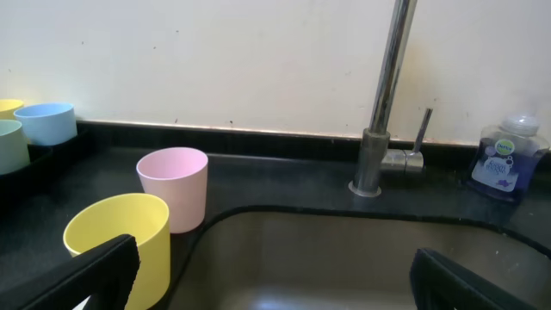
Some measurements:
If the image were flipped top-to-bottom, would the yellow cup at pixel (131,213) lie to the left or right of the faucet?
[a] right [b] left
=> b
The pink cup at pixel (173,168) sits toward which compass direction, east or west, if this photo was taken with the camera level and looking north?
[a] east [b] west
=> b
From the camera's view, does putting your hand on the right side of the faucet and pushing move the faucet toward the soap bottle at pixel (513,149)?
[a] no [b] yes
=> a
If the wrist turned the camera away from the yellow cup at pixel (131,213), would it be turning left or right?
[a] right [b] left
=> a
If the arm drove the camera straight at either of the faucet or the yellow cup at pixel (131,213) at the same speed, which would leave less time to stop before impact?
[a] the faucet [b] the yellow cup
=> b
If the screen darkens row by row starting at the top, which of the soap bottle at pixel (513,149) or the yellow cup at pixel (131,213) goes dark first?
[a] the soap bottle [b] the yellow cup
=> a
